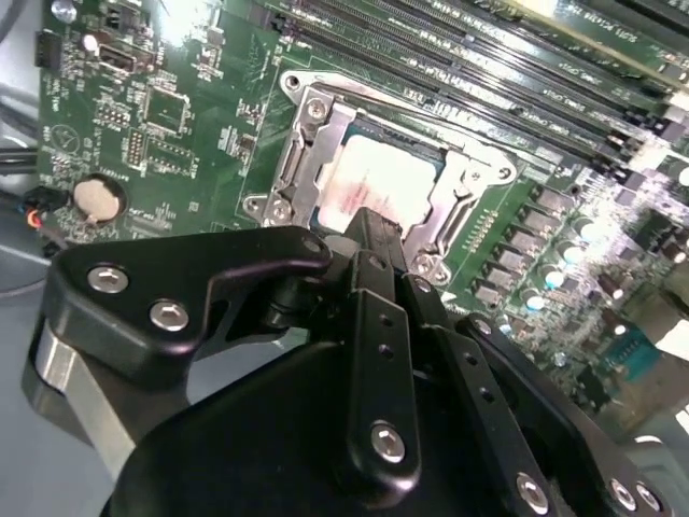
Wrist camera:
depth reading for the green motherboard at pixel column 163, row 109 (cm)	17.5
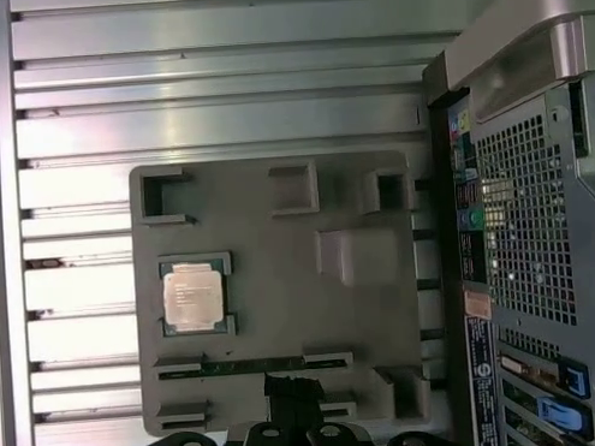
depth reading for the cpu at pixel column 191, row 292 (cm)	34.7
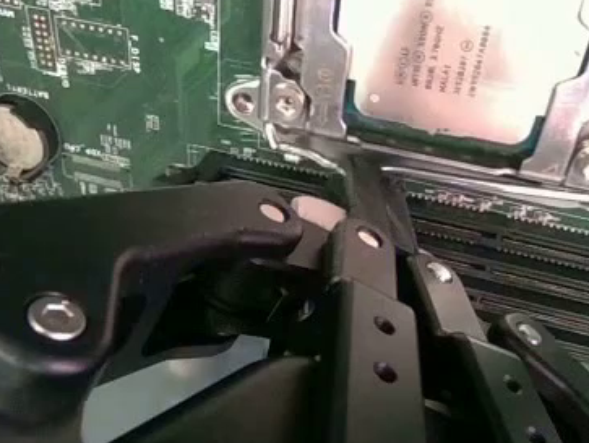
depth reading for pixel column 450, row 78 (cm)	13.3
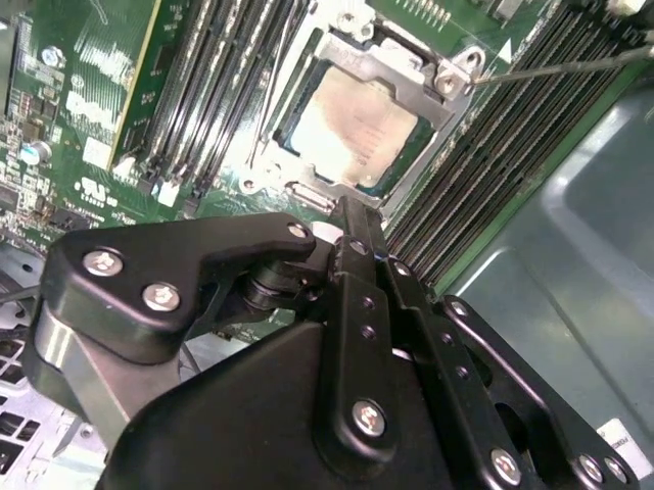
depth reading for the cpu at pixel column 353, row 123 (cm)	16.9
